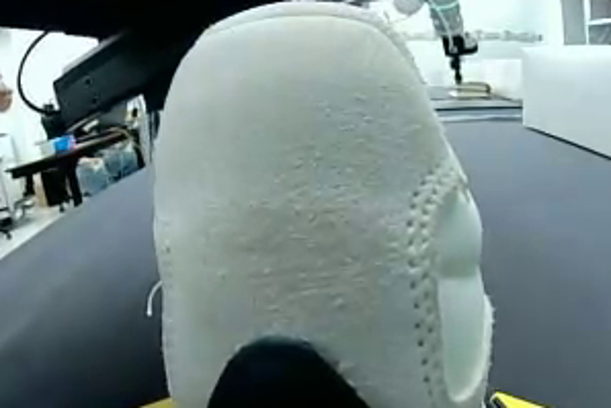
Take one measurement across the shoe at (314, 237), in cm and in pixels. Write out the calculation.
Physical span ≈ 6.3 cm
Endpoints: (157, 250), (480, 225)
Span in the image = √((480 − 157)² + (250 − 225)²) = 324 px
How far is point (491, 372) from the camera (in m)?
0.155
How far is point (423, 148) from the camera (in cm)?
7.4
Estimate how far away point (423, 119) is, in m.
0.076
